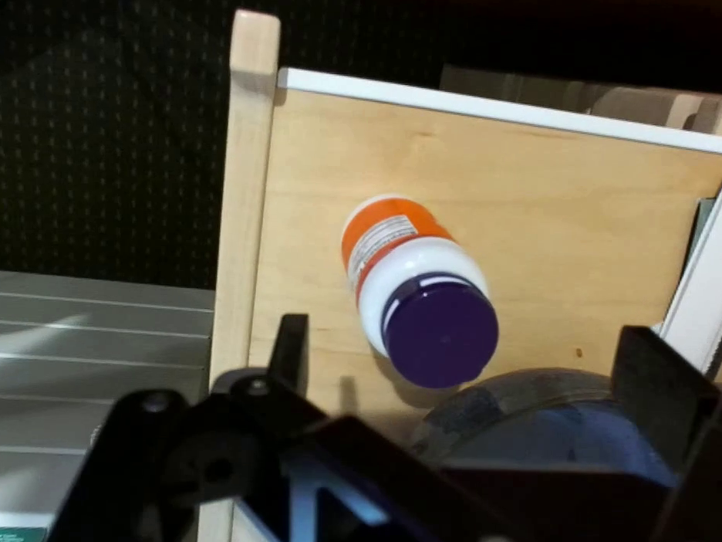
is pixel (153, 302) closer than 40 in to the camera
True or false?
True
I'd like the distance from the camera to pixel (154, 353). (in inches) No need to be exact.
26
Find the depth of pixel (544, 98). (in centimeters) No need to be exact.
47
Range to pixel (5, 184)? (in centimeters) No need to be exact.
87
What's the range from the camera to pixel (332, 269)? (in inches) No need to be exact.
12
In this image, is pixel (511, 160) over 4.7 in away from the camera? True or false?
True
